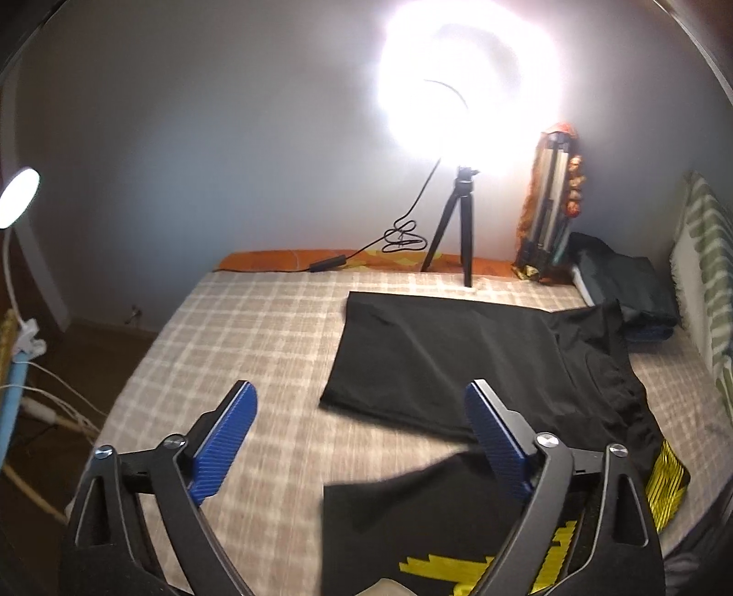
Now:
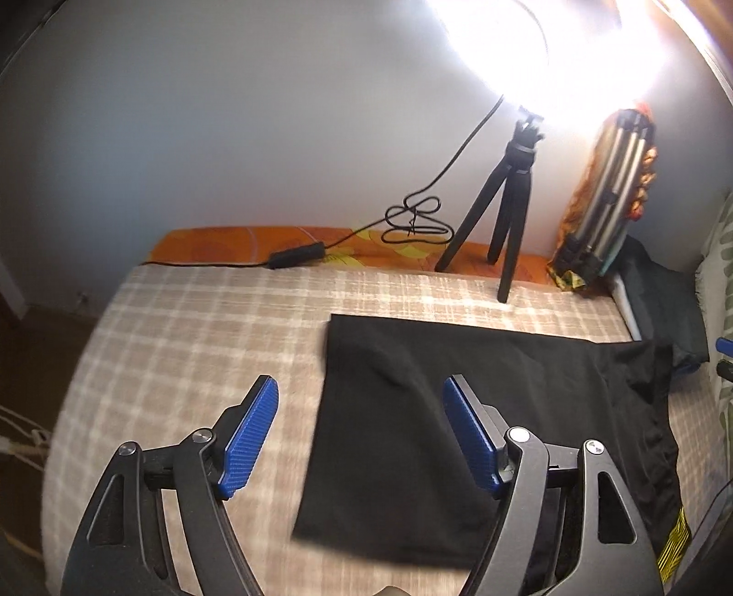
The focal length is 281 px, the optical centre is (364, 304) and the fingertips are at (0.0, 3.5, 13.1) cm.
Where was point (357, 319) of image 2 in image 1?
[366, 295]
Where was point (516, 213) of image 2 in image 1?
[467, 226]
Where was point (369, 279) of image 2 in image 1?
[374, 275]
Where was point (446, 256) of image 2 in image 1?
[427, 261]
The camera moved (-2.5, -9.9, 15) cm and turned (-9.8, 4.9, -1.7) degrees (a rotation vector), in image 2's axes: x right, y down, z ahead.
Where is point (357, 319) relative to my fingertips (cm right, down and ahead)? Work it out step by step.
In image 1: (366, 295)
Lens distortion: small
Without the rotation = (366, 295) rotated by (9.8, -4.9, 1.7) degrees = (343, 246)
Parallax in y = 246 - 319 = -73 px
Pixels from centre = 246 - 304 = -58 px
Depth = (focal length * move down - pixels from centre * move ahead) / parallax = (281 * (-9.9) - (-58) * 15) / (-73) = (-2781.9 - (-870)) / (-73) = -1911.9 / (-73) = 26.2 cm
Right of the camera = (x - centre x) * depth / focal length = (357 - 364) * 26.2 / 281 = -0.7 cm
Down from the camera = (y - centre y) * depth / focal length = (319 - 304) * 26.2 / 281 = 1.4 cm
Offset = (right, down, depth) - fingertips = (-0.7, 1.4, 26.2) - (0.0, 3.5, 13.1) = (-0.7, -2.1, 13.1) cm
Between the fingers? no
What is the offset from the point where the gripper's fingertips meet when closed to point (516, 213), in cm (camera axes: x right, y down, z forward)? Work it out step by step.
In image 1: (467, 226)
Lens distortion: too large to triangulate
Depth ≈ 24.9 cm
Right of the camera ≈ 15.7 cm
Down from the camera ≈ -9.3 cm
Offset = (right, down, depth) - fingertips = (15.7, -9.3, 24.9) - (0.0, 3.5, 13.1) = (15.7, -12.8, 11.8) cm
Between the fingers? no
